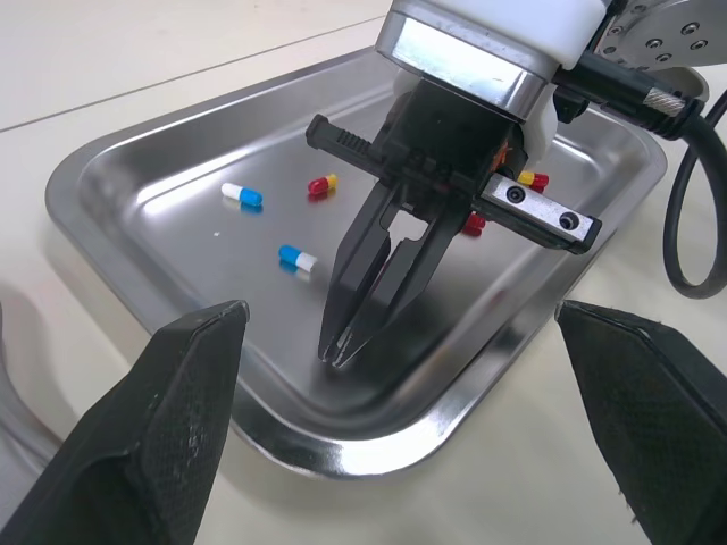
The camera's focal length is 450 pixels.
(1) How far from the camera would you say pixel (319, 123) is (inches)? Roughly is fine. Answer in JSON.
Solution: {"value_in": 7}
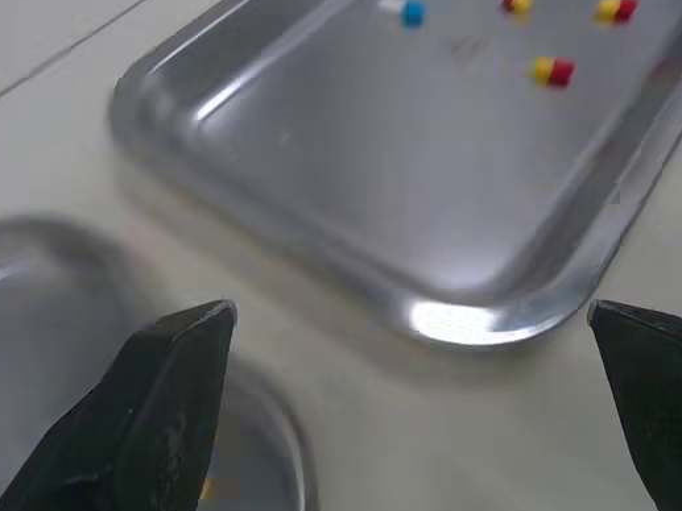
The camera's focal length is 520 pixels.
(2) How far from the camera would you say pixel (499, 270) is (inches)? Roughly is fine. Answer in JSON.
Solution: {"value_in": 7}
